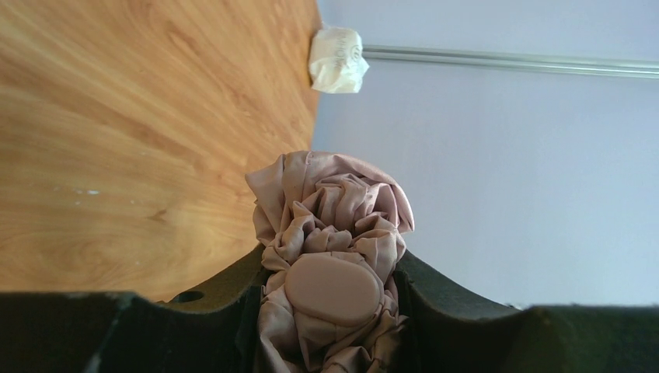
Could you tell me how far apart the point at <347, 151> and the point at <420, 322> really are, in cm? about 81.0 cm
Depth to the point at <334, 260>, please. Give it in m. about 0.092 m
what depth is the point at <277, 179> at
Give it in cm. about 11.8 cm
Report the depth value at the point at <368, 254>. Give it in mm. about 98 mm
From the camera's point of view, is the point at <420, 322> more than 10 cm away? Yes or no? no
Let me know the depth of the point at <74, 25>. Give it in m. about 0.202 m
